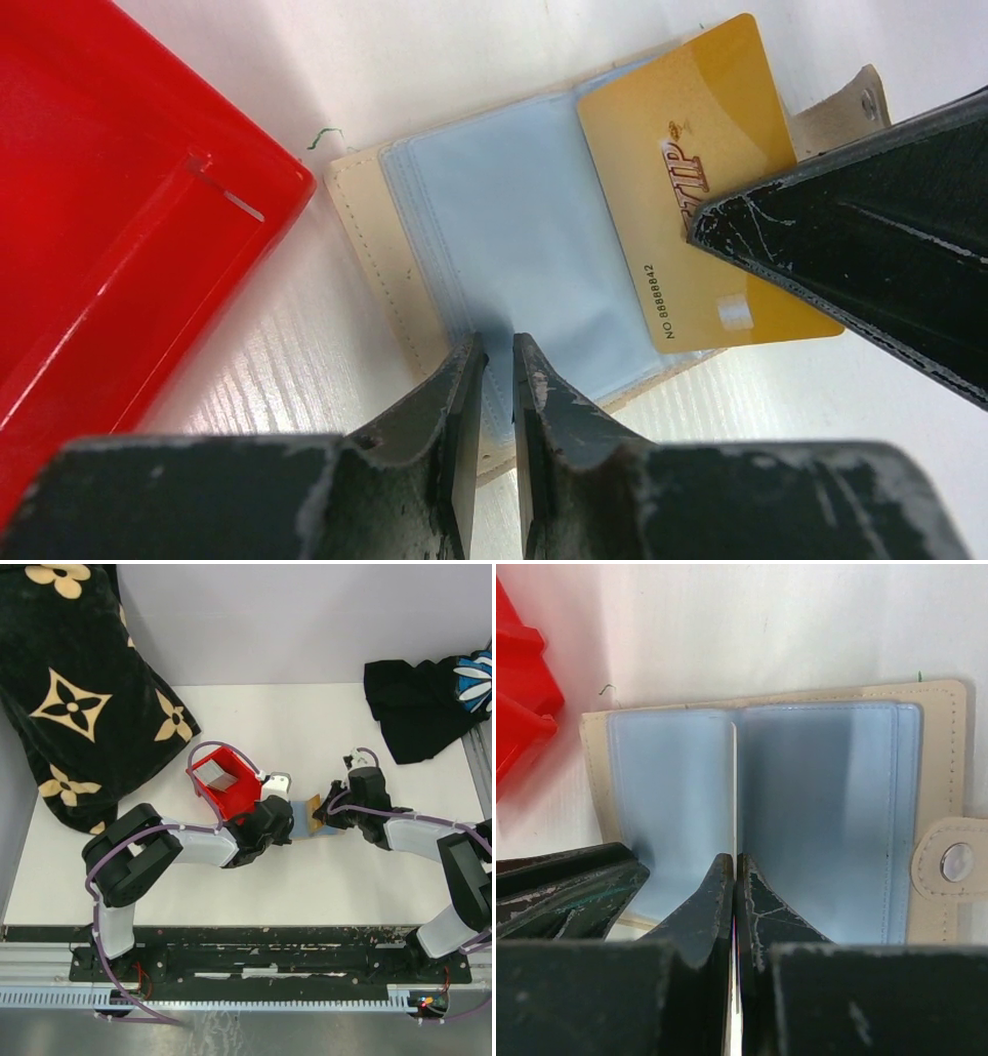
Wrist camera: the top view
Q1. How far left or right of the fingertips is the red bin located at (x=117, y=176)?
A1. 10.2 cm left

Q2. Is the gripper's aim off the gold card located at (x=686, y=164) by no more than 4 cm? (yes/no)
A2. no

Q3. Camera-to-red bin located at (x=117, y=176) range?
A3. about 13.5 cm

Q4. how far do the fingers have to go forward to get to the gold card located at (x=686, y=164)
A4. about 3.2 cm

